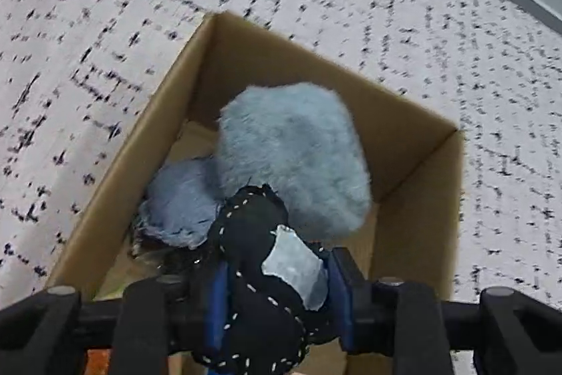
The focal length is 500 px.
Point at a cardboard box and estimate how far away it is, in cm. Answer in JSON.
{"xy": [413, 150], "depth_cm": 28.2}
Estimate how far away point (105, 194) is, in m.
0.182
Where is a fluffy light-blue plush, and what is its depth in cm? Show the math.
Pixel: (290, 138)
Edge pixels: (218, 168), (364, 158)
Apparent span = sqrt((364 - 218)**2 + (168 - 158)**2) = 146 px
Physical span ~ 7.1 cm
Distance = focal length * physical span / apparent span = 500 * 7.1 / 146 = 24.3 cm
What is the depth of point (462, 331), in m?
0.092
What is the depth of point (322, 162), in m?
0.224
